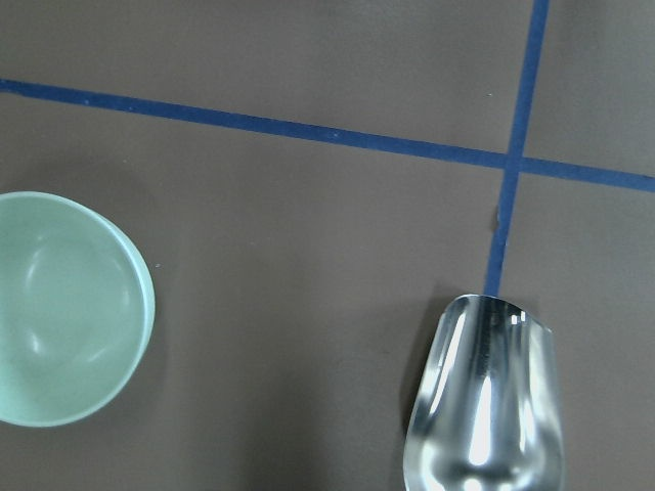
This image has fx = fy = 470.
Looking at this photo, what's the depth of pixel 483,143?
309 mm
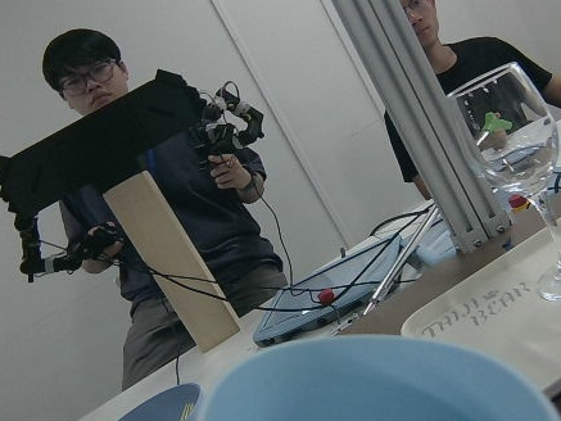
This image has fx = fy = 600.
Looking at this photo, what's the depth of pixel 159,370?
1356 mm
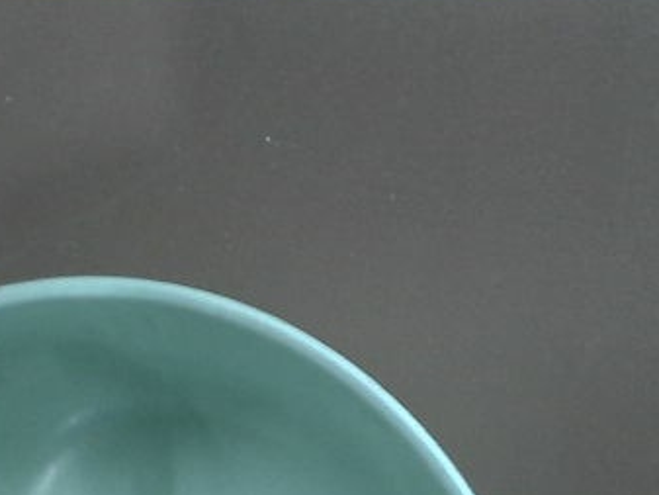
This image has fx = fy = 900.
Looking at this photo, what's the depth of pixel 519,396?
185 mm
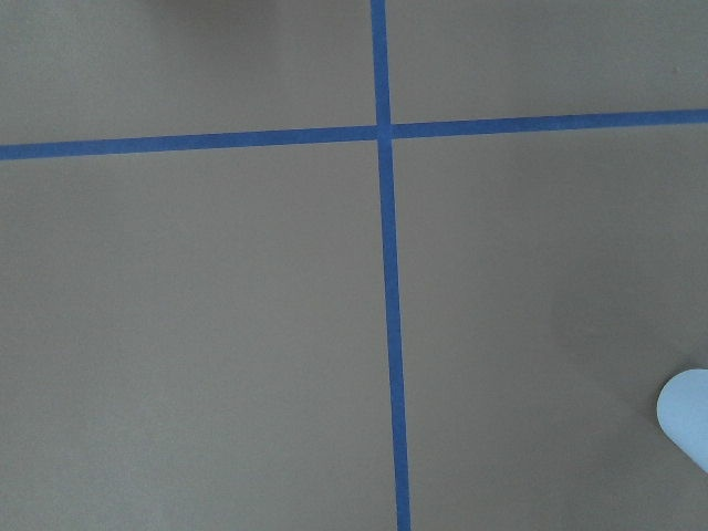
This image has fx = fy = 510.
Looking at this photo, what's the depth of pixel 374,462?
376 mm
